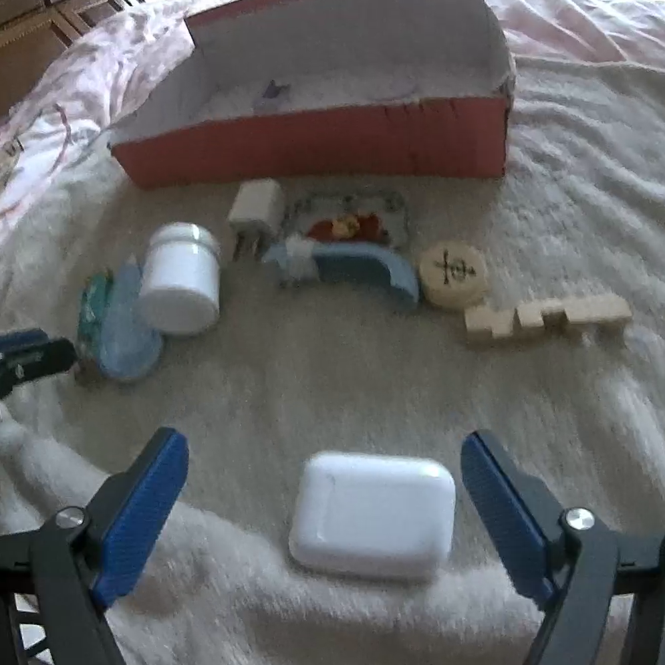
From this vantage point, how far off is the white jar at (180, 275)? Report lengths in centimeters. Looking through the camera, the white jar at (180, 275) is about 18.0 centimeters away.
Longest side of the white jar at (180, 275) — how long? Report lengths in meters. The physical length of the white jar at (180, 275) comes to roughly 0.057 meters.
